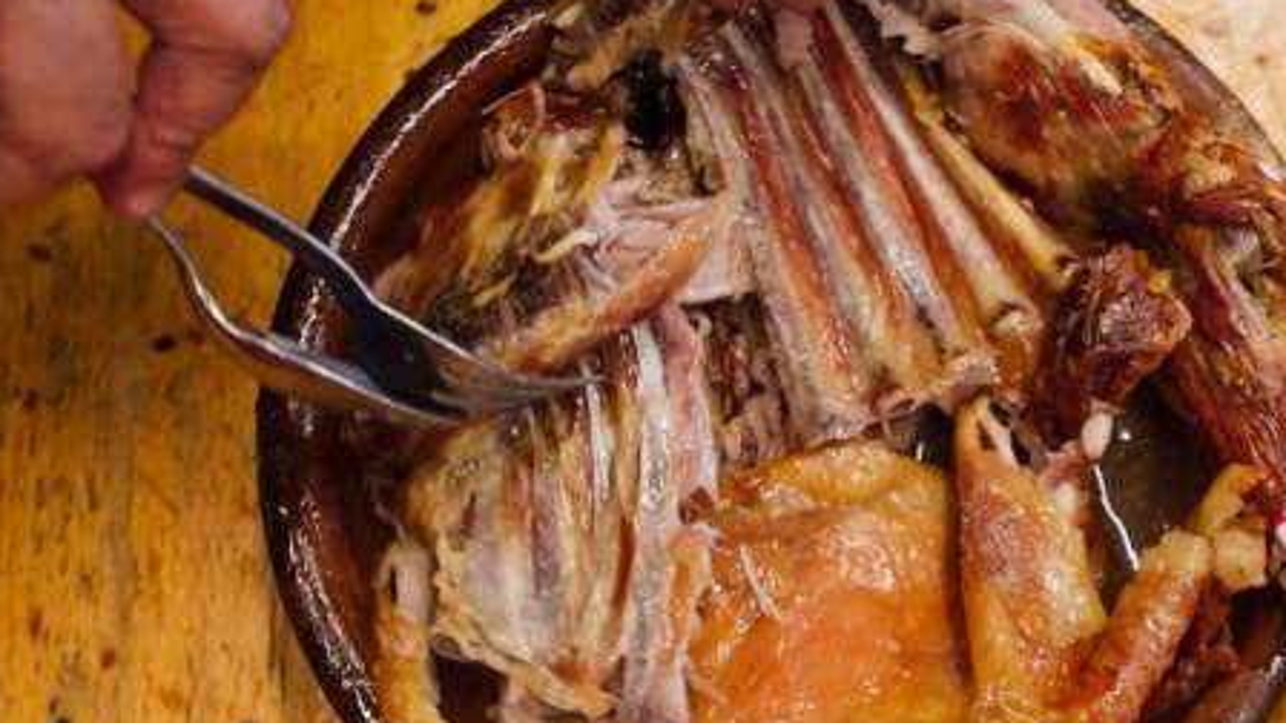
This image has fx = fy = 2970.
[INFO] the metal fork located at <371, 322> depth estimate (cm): 70.7
